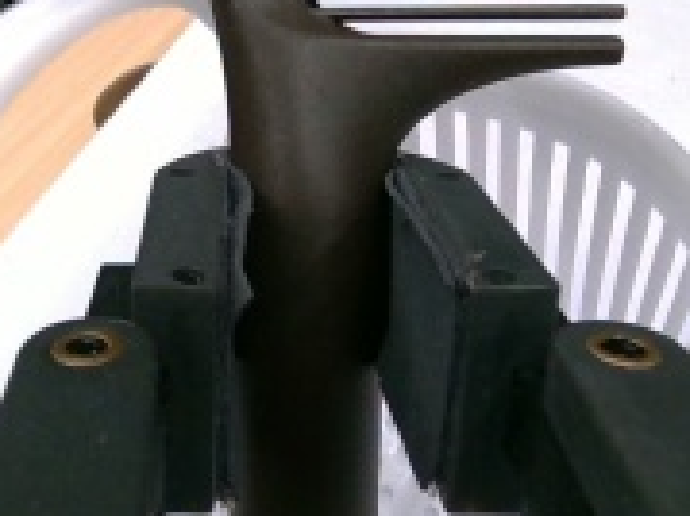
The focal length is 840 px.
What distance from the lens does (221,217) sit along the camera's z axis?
3.53 inches

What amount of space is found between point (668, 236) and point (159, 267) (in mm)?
93

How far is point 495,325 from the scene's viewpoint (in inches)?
3.18

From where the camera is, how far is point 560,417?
0.247ft

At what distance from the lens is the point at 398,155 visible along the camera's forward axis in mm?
108

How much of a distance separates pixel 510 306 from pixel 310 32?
0.039 m

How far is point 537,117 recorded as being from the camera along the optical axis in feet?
0.481

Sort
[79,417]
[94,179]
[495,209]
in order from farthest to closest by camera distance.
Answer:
1. [94,179]
2. [495,209]
3. [79,417]

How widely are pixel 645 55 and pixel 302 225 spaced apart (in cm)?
22.6

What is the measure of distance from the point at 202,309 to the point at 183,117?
237mm

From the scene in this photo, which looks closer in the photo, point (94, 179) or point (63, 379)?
point (63, 379)

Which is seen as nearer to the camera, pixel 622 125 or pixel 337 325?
pixel 337 325

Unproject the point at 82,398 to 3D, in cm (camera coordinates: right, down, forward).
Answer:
(-2.1, 1.1, 6.6)

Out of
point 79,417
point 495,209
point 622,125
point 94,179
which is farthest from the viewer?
point 94,179

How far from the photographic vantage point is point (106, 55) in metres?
0.362

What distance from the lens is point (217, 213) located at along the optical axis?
90 mm

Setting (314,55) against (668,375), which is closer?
(668,375)

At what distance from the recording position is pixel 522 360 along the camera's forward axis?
83 mm

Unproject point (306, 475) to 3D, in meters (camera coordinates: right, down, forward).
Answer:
(-0.005, 0.027, 0.103)

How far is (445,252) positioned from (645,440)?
0.027 metres

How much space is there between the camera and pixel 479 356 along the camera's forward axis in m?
0.082

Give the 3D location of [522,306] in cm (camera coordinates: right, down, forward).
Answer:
(1.6, 0.4, 8.1)
